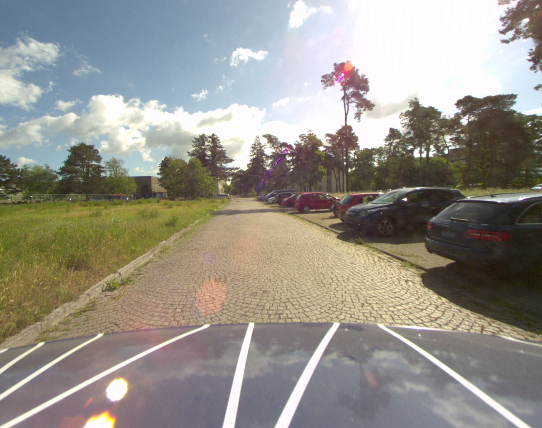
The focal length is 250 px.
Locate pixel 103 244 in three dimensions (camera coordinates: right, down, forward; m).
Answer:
(-4.36, 0.78, 6.27)

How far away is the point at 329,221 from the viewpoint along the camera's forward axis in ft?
46.1

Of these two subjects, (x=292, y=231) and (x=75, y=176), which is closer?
(x=292, y=231)

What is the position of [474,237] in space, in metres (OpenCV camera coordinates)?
(3.24, 0.37, 4.32)

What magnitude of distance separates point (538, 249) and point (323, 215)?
12817 mm

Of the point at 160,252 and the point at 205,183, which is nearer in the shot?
the point at 160,252

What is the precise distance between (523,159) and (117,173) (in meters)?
96.2

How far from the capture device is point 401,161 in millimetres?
78522

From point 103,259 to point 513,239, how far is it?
24.7 feet

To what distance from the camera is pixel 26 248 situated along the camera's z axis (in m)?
5.91

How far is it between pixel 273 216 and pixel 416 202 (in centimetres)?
847

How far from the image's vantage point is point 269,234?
1013 centimetres

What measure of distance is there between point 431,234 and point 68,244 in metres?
8.60

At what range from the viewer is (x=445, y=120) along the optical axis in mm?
54397

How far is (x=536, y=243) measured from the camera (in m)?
3.97

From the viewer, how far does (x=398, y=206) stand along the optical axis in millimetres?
8687

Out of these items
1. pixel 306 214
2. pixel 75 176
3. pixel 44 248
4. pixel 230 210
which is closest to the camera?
pixel 44 248

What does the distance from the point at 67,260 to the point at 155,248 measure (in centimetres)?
249

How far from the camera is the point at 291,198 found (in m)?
26.4

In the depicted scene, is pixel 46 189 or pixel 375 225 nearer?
pixel 375 225

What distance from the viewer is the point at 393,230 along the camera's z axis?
8630 millimetres

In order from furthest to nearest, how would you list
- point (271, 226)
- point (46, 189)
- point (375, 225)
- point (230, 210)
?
point (46, 189) → point (230, 210) → point (271, 226) → point (375, 225)

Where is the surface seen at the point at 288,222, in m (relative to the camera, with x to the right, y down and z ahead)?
(0.87, 0.42, 13.42)
